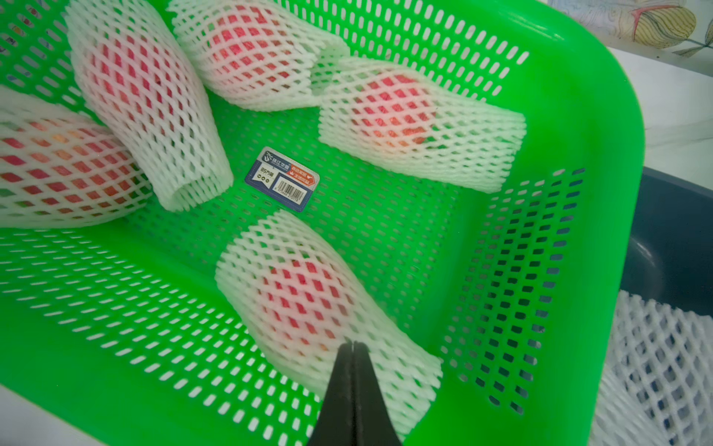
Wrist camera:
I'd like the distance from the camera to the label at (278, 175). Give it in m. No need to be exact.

0.21

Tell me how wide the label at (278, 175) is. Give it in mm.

34

